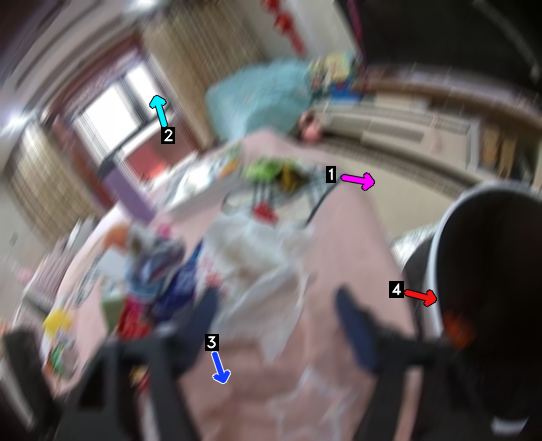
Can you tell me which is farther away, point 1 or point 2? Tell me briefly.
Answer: The more distant is point 2.
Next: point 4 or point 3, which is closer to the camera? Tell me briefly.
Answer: Closer: point 4
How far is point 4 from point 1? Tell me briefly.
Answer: It's about 100.7cm.
